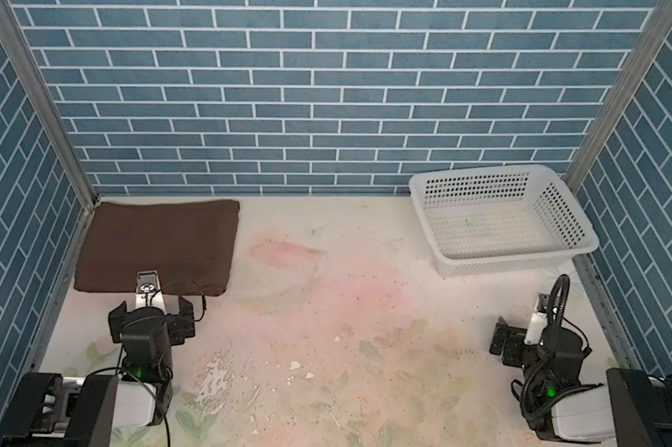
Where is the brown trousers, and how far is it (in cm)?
(191, 246), 111.9 cm
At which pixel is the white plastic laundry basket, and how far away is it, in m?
(473, 220), 1.188 m
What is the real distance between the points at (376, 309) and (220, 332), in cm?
32.5
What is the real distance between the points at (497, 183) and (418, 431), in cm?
61.2
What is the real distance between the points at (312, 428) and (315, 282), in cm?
31.5
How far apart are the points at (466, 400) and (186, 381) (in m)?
0.52
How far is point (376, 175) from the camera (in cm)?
122.9
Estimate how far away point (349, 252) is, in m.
1.13
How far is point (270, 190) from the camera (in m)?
1.27
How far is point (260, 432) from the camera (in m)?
0.87
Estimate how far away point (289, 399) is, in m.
0.91
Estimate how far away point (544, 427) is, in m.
0.71
